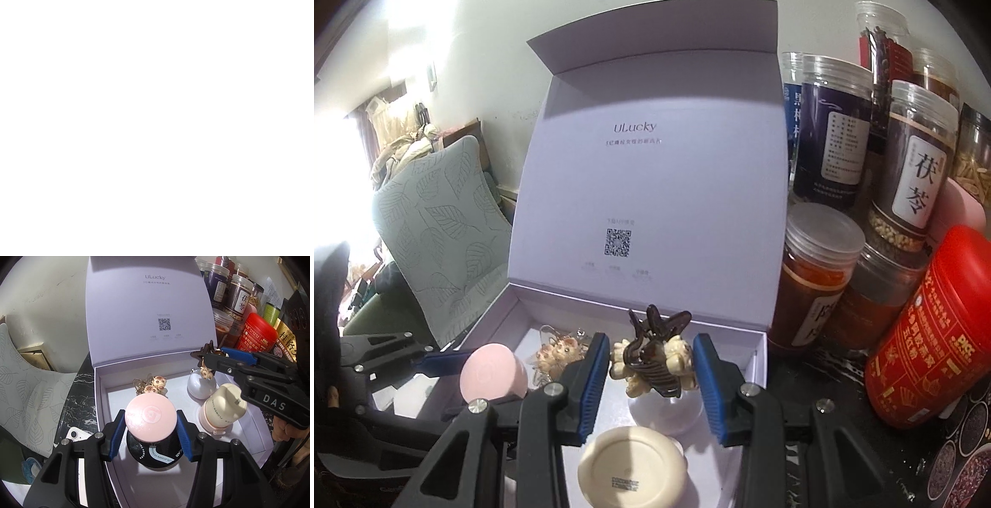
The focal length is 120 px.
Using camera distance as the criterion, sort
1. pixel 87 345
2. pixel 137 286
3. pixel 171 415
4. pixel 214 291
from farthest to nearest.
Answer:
pixel 87 345 → pixel 214 291 → pixel 137 286 → pixel 171 415

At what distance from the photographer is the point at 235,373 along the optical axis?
9.1 cm

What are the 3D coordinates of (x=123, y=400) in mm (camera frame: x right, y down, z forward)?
(-44, 32, 184)

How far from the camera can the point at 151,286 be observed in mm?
143

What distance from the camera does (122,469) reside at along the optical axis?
120 millimetres

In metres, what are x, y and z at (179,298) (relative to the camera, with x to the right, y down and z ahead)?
(0.047, -0.135, 0.159)

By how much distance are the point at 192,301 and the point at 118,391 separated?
202mm

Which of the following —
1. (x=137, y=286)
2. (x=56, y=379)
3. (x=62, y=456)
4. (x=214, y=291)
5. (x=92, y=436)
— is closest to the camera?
(x=62, y=456)

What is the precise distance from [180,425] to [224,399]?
70 mm

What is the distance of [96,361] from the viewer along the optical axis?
149 millimetres

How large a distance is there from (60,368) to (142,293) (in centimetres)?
70.9

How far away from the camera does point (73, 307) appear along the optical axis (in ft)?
1.025

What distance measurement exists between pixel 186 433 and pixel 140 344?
0.419 feet

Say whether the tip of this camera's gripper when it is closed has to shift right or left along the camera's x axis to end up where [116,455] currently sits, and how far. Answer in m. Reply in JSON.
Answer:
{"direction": "left", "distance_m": 0.025}

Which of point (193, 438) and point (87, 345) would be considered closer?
point (193, 438)

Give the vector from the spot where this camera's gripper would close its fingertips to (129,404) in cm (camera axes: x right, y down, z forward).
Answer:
(-2.0, -1.2, -1.8)

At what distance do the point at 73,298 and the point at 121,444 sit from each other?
474 mm

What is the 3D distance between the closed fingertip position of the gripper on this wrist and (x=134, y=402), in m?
0.027

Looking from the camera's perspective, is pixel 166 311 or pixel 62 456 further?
pixel 166 311

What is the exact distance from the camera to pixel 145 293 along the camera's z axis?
0.473 feet

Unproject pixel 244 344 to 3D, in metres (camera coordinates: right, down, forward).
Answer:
(0.238, -0.091, 0.224)

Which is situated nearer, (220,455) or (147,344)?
(220,455)

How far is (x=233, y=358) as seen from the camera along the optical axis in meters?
0.135

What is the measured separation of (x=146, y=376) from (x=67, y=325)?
445 millimetres

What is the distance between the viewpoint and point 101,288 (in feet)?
0.411

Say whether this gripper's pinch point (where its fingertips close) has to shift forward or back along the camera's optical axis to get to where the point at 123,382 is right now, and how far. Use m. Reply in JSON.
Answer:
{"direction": "forward", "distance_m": 0.061}

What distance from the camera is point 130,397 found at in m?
0.189
